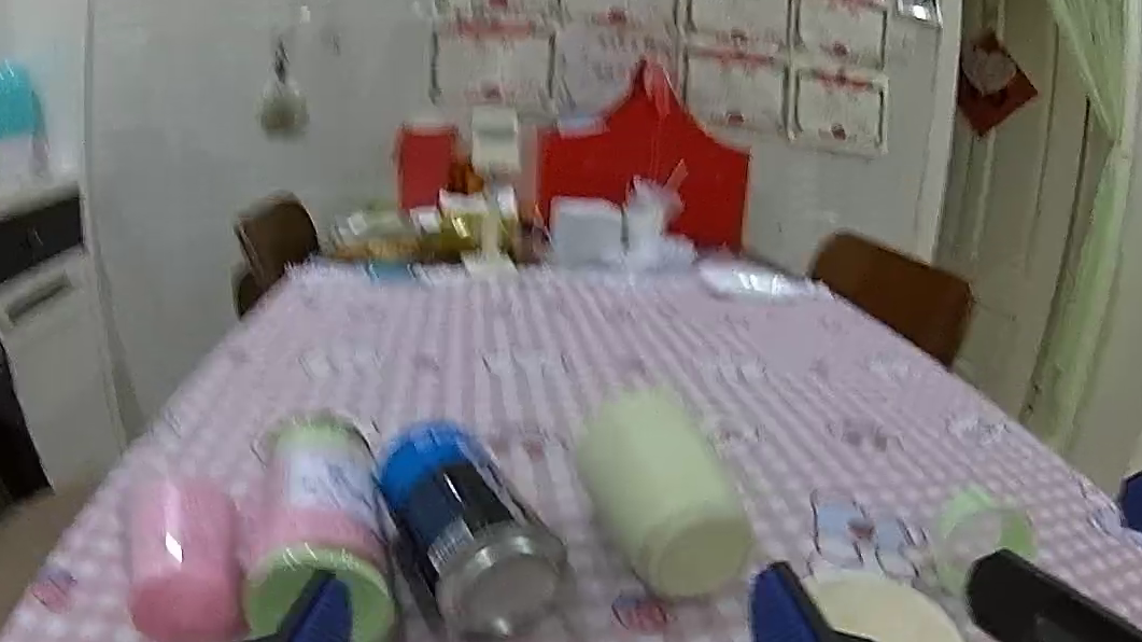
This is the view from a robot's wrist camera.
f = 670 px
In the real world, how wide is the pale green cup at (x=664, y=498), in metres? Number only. 0.071
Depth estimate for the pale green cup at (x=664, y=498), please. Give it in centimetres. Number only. 32.2
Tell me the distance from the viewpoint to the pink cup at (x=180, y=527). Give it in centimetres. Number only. 27.4
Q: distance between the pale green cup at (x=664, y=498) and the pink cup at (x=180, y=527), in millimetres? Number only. 235
